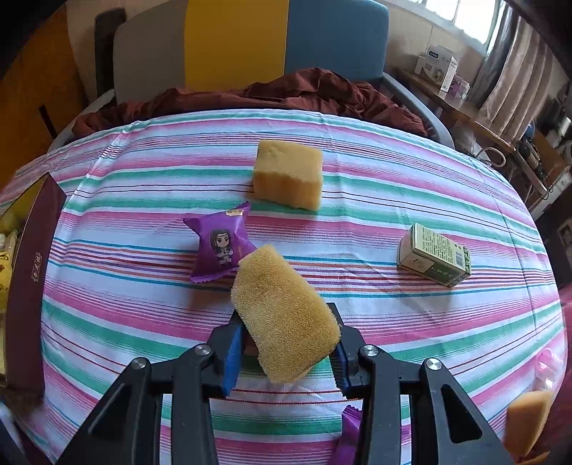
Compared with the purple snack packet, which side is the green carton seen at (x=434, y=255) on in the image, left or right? right
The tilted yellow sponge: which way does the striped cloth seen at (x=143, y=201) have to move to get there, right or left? right
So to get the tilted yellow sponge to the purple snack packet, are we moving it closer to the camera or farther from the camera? farther
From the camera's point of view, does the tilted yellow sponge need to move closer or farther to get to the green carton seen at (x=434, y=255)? farther
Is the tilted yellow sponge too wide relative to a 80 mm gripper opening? No.
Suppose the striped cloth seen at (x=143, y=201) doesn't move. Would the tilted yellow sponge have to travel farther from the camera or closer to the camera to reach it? farther
